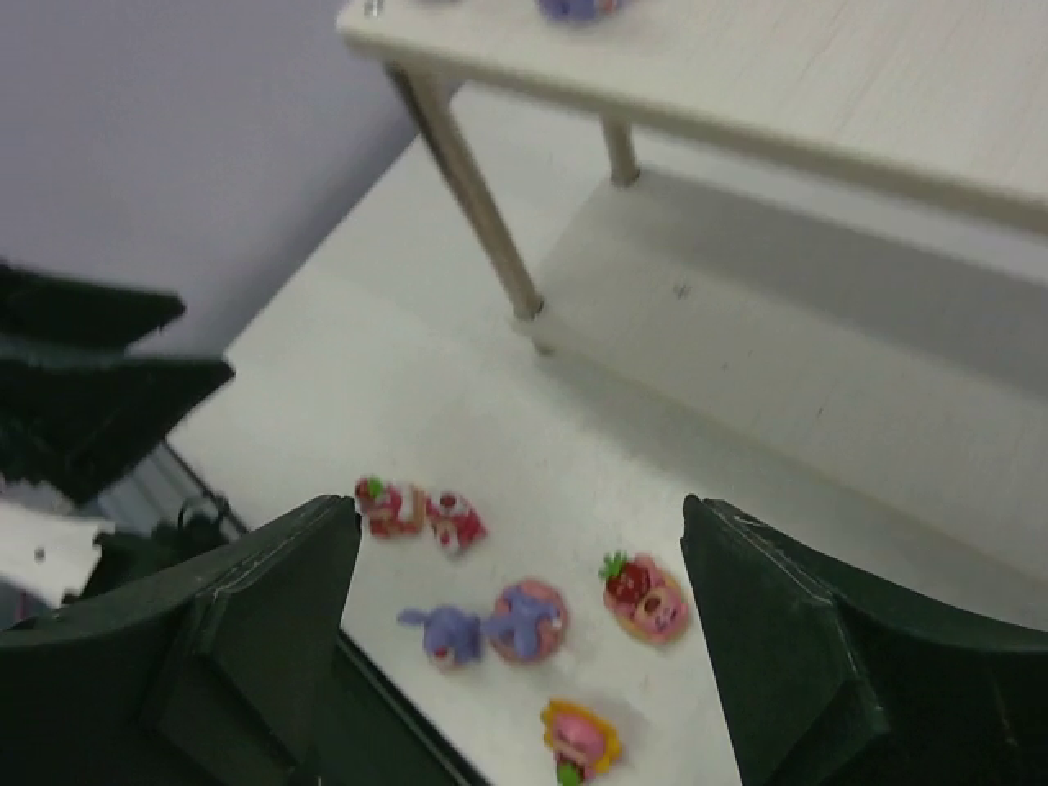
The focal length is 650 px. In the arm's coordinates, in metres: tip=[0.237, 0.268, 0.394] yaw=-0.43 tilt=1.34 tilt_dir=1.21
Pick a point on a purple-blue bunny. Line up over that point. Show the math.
Purple-blue bunny: at (514, 626)
Spot straight below the gripper: (662, 630)
Offset right in the picture ~ -0.104 m
Offset up in the picture ~ 0.005 m
Picture right, in the arm's axes = (cos(yaw), sin(yaw)) = (cos(-0.43), sin(-0.43)) = (0.909, -0.417)
Picture up, in the arm's axes = (-sin(yaw), cos(yaw)) = (0.417, 0.909)
Move = offset right * picture right + offset up * picture up = -0.104 * (0.909, -0.417) + 0.005 * (0.417, 0.909) = (-0.092, 0.048) m
Target = tip + move = (0.237, 0.268) + (-0.092, 0.048) = (0.145, 0.316) m
Distance to move = sqrt((-0.092)**2 + 0.048**2) = 0.104 m
Lined up before moving (within 0.02 m)? 0.104 >= 0.02, so no
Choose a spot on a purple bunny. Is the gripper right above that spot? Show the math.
Purple bunny: at (449, 629)
Spot straight below the gripper: (662, 630)
Offset right in the picture ~ -0.150 m
Offset up in the picture ~ 0.004 m
Picture right, in the arm's axes = (cos(yaw), sin(yaw)) = (cos(-0.43), sin(-0.43)) = (0.909, -0.417)
Picture up, in the arm's axes = (-sin(yaw), cos(yaw)) = (0.417, 0.909)
Move = offset right * picture right + offset up * picture up = -0.150 * (0.909, -0.417) + 0.004 * (0.417, 0.909) = (-0.135, 0.066) m
Target = tip + move = (0.237, 0.268) + (-0.135, 0.066) = (0.102, 0.334) m
Distance to move = sqrt((-0.135)**2 + 0.066**2) = 0.150 m
Lined up (within 0.02 m)? 0.150 >= 0.02, so no
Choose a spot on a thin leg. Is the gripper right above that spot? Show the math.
Thin leg: at (423, 97)
Spot straight below the gripper: (662, 630)
Offset right in the picture ~ -0.079 m
Offset up in the picture ~ 0.256 m
Picture right, in the arm's axes = (cos(yaw), sin(yaw)) = (cos(-0.43), sin(-0.43)) = (0.909, -0.417)
Picture up, in the arm's axes = (-sin(yaw), cos(yaw)) = (0.417, 0.909)
Move = offset right * picture right + offset up * picture up = -0.079 * (0.909, -0.417) + 0.256 * (0.417, 0.909) = (0.035, 0.266) m
Target = tip + move = (0.237, 0.268) + (0.035, 0.266) = (0.272, 0.534) m
Distance to move = sqrt(0.035**2 + 0.266**2) = 0.268 m
Lined up (within 0.02 m)? 0.268 >= 0.02, so no
